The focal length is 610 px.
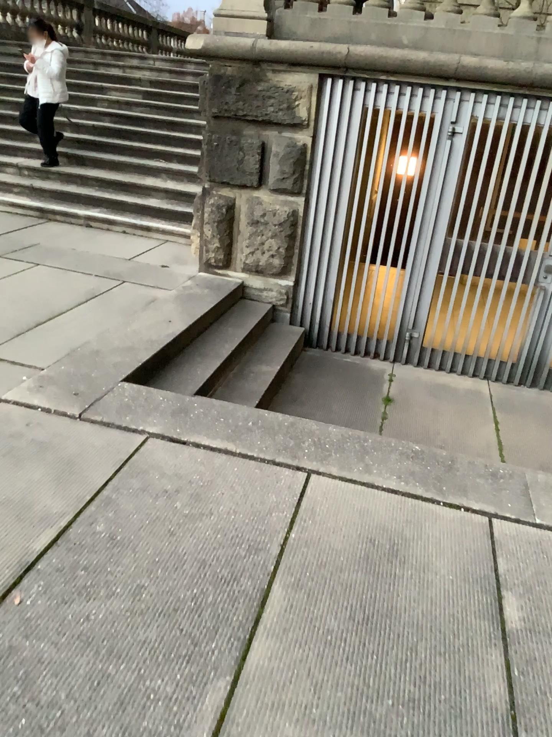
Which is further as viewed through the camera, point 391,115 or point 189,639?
point 391,115

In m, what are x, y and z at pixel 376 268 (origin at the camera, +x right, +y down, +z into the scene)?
(0.83, -0.75, 4.96)

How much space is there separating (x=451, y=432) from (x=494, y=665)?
2439 millimetres

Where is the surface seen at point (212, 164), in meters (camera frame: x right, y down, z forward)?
(-0.50, -1.58, 4.91)

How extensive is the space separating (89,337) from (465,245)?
2890 millimetres

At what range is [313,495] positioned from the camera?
2.48 meters

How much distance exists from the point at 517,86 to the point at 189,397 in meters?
3.23

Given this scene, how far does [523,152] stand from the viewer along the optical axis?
14.4 feet

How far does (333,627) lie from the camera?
1847mm

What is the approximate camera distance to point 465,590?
2.06 metres

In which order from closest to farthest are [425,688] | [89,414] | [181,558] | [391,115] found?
[425,688]
[181,558]
[89,414]
[391,115]

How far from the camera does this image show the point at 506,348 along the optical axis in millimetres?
4934

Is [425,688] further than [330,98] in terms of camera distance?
No

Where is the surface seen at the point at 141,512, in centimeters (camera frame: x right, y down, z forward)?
(-49, 56, 225)

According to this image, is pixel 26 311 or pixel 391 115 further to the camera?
pixel 391 115

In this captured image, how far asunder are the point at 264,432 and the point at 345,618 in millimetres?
1107

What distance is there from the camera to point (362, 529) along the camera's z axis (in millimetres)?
2299

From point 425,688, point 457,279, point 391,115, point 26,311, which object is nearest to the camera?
point 425,688

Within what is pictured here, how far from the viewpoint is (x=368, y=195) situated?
4.76 m

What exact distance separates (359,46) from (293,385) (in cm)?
249

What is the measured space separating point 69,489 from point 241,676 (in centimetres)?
103

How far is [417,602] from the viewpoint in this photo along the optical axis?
1989 mm

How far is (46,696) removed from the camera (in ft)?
5.07
